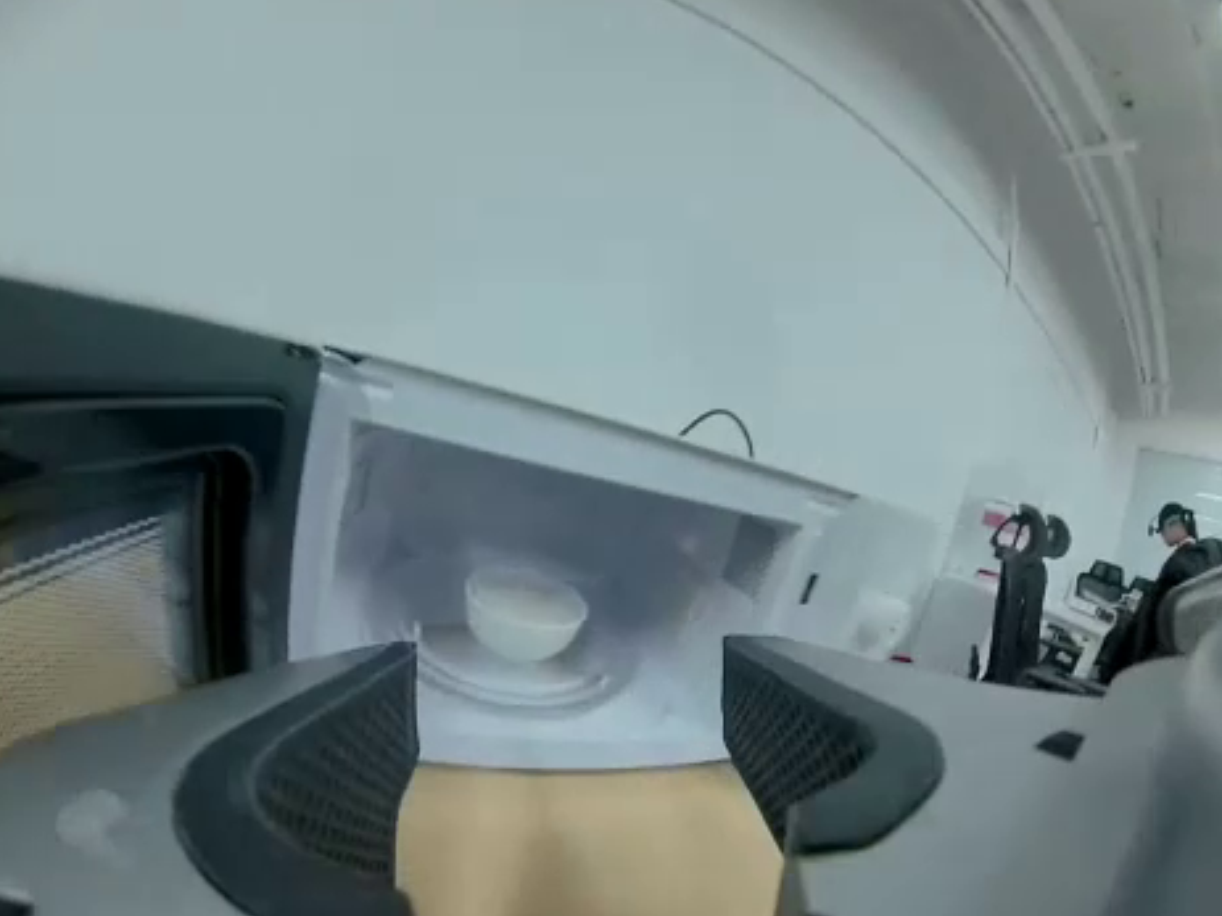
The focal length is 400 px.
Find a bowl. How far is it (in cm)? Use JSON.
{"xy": [523, 616], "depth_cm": 25.9}
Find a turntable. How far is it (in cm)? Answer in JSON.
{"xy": [510, 682], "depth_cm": 24.6}
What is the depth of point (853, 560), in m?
0.225
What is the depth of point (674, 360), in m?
0.768
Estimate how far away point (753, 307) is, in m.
0.798
